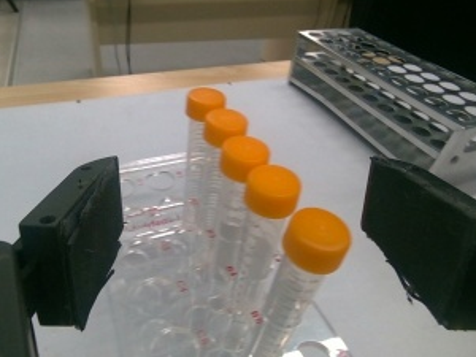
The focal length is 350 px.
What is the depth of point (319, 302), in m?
0.227
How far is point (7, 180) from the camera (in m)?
0.293
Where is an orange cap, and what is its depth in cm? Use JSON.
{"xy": [316, 238], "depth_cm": 10.8}
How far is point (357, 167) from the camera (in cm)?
34.8
